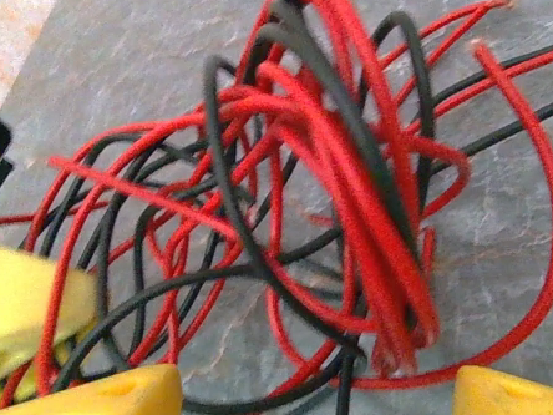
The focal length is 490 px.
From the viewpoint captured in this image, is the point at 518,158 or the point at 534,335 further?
the point at 518,158

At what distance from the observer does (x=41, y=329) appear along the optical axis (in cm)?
14.4

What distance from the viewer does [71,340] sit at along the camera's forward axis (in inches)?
6.10

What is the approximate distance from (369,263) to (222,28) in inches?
9.85

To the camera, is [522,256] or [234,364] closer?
[522,256]

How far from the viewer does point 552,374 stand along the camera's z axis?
11.9 cm

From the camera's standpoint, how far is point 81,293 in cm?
15.4

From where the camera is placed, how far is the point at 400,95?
0.604 feet

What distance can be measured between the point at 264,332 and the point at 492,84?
0.122 m

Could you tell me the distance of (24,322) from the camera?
0.143m

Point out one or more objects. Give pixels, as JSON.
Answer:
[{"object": "knot", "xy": [338, 161]}]

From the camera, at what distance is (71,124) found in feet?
1.337

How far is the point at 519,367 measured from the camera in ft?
0.410

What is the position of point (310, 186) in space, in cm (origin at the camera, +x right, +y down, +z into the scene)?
(1.4, -0.9, 20.1)

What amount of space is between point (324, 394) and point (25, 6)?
66.4 cm

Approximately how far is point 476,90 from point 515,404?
11.5cm

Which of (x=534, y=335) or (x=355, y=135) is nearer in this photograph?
(x=355, y=135)

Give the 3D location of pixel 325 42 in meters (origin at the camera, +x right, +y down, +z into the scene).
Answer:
(0.023, -0.077, 0.226)
